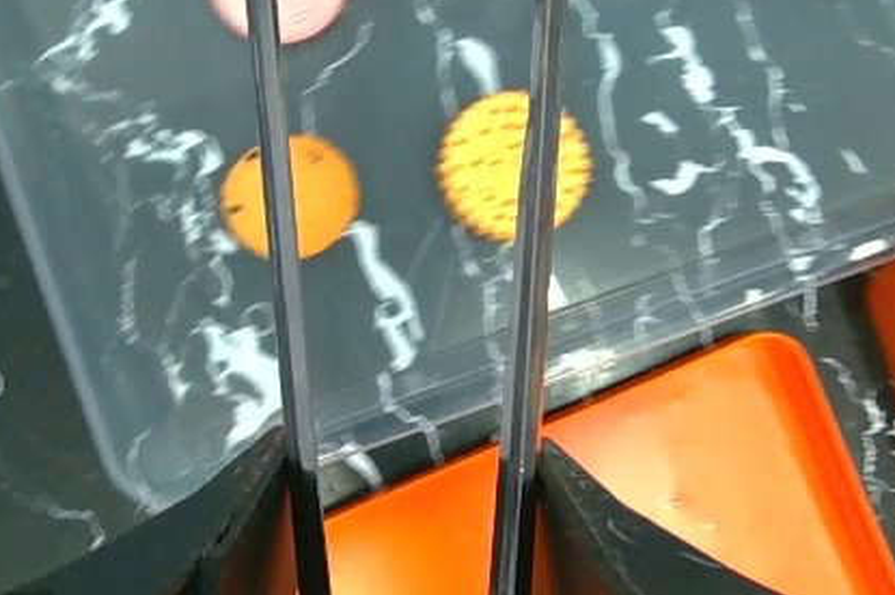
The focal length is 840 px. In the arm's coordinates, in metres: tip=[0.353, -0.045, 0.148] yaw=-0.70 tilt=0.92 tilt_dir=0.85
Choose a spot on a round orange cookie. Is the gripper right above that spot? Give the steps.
Round orange cookie: pixel (482, 147)
Going straight down, the gripper lands at: (410, 421)
Error right in the picture ≈ 0.021 m
Error up in the picture ≈ 0.088 m
Picture right, in the arm's axes = (cos(yaw), sin(yaw)) = (cos(-0.70), sin(-0.70)) = (0.765, -0.644)
Picture up, in the arm's axes = (-sin(yaw), cos(yaw)) = (0.644, 0.765)
Move = error right · picture right + error up · picture up = 0.021 · (0.765, -0.644) + 0.088 · (0.644, 0.765) = (0.073, 0.054) m
Target = tip + move = (0.353, -0.045) + (0.073, 0.054) = (0.426, 0.009) m
Length of the move = √(0.073² + 0.054²) = 0.091 m
Lined up (within 0.02 m)? 0.091 ≥ 0.02, so no
